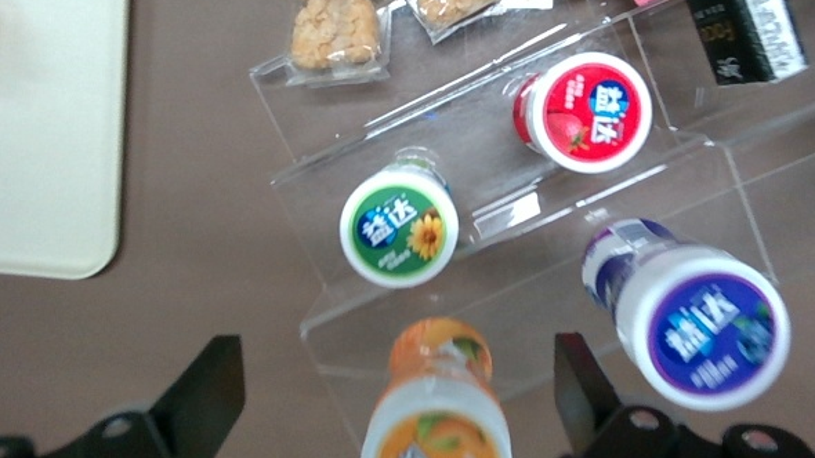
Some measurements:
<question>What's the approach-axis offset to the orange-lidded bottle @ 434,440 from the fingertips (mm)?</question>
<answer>28 mm</answer>
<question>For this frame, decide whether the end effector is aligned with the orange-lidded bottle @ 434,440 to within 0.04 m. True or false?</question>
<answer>false</answer>
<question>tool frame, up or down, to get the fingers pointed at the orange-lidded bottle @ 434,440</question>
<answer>down</answer>
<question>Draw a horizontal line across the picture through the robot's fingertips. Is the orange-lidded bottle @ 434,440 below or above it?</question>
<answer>below</answer>
